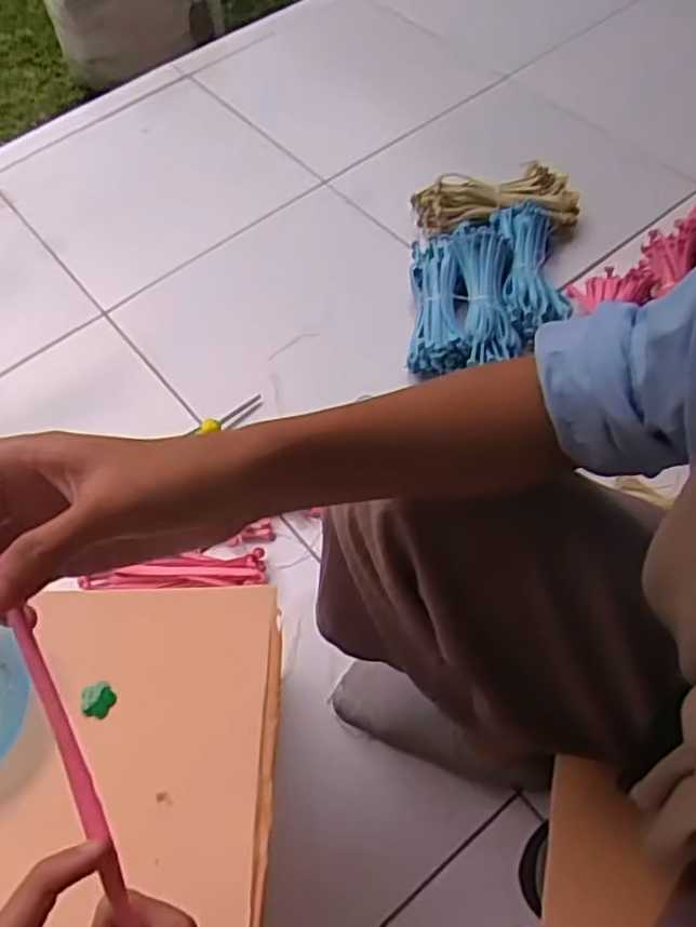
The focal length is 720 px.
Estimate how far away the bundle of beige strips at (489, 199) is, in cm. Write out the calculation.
Endpoints: (410, 201), (579, 202)
True span ≈ 23.9 cm
Apparent span = √((579 − 410)² + (202 − 201)²) = 169 px
Depth = focal length × true span / apparent span = 720 × 23.9 / 169 = 101.8 cm
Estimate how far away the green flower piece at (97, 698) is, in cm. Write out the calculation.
Endpoints: (99, 681), (99, 720)
True span ≈ 2.6 cm
Apparent span = 720 − 681 = 39 px
Depth = focal length × true span / apparent span = 720 × 2.6 / 39 = 48.0 cm
